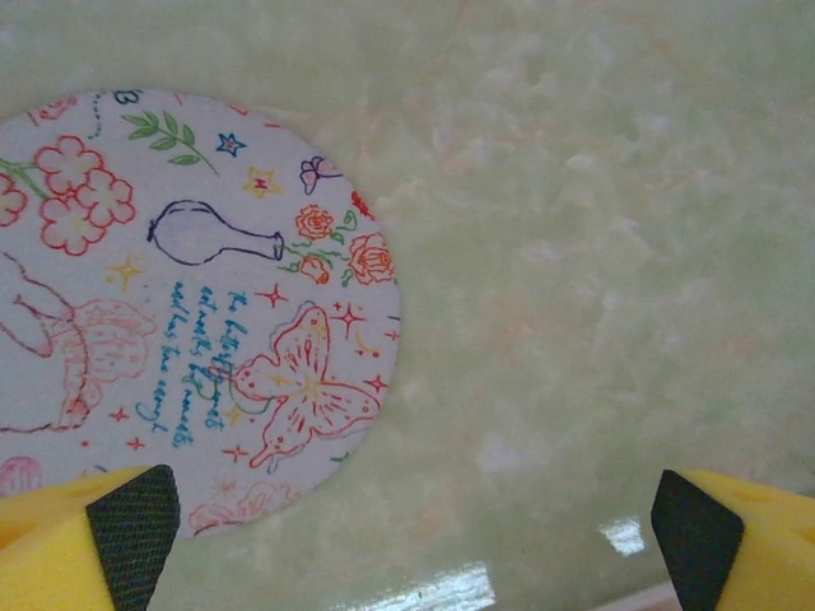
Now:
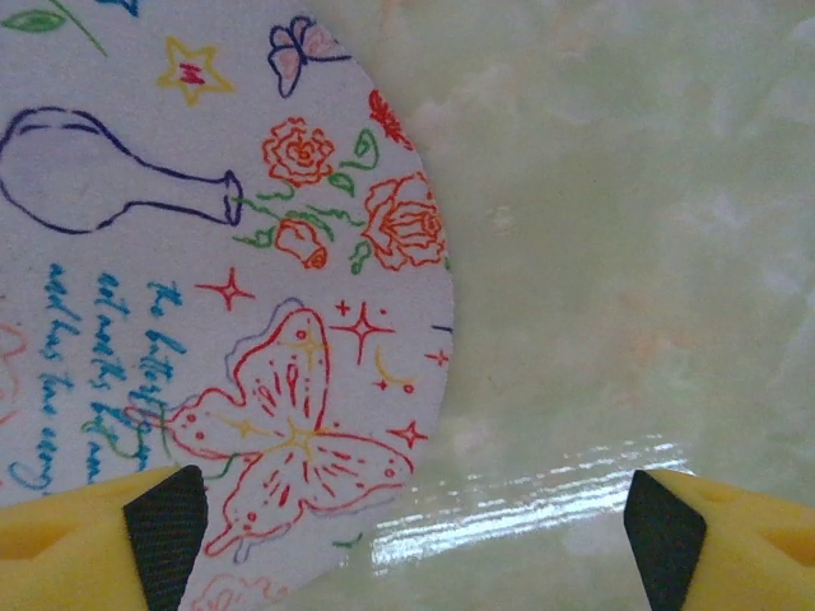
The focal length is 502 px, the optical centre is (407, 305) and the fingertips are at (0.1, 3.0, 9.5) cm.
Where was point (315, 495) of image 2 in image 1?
[320, 424]
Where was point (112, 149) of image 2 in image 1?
[216, 220]
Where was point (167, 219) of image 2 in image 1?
[242, 257]
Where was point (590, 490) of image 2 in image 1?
[490, 424]
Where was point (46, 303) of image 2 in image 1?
[171, 304]
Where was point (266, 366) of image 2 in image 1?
[293, 341]
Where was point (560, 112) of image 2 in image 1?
[452, 202]
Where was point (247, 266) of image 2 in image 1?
[285, 282]
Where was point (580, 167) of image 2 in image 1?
[465, 229]
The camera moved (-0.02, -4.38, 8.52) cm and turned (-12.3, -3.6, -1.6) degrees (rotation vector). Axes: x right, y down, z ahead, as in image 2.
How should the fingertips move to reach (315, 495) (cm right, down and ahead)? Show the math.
Match in image 1: (320, 424)
Lens distortion: small
Without the rotation = (320, 424) rotated by (12.3, 3.6, 1.6) degrees = (352, 312)
Shift in y = 312 - 495 = -183 px
Pixels from centre = 312 - 305 = 7 px
Depth = (focal length * move down - pixels from centre * move ahead) / shift = (502 * (-4.38) - 7 * 8.52) / (-183) = (-2198.76 - 59.64) / (-183) = -2258.4 / (-183) = 12.3 cm
Right of the camera = (x - centre x) * depth / focal length = (315 - 407) * 12.3 / 502 = -2.3 cm
Down from the camera = (y - centre y) * depth / focal length = (495 - 305) * 12.3 / 502 = 4.7 cm
Offset = (right, down, depth) - fingertips = (-2.3, 4.7, 12.3) - (0.1, 3.0, 9.5) = (-2.4, 1.7, 2.8) cm
Is that point where the fingertips would close? no
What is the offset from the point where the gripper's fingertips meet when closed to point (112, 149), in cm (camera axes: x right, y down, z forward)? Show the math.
Match in image 1: (216, 220)
Lens distortion: small
Without the rotation = (216, 220) rotated by (12.3, 3.6, 1.6) degrees = (245, 101)
Shift in x = 245 - 112 = 133 px
Pixels from centre = 245 - 407 = -162 px
Depth = (focal length * move right - pixels from centre * move ahead) / shift = (502 * (-0.02) - (-162) * 8.52) / 133 = (-10.04 - (-1380.24)) / 133 = 1370.2 / 133 = 10.3 cm
Right of the camera = (x - centre x) * depth / focal length = (112 - 407) * 10.3 / 502 = -6.1 cm
Down from the camera = (y - centre y) * depth / focal length = (149 - 305) * 10.3 / 502 = -3.2 cm
Offset = (right, down, depth) - fingertips = (-6.1, -3.2, 10.3) - (0.1, 3.0, 9.5) = (-6.2, -6.2, 0.8) cm
Is that point where the fingertips would close? no
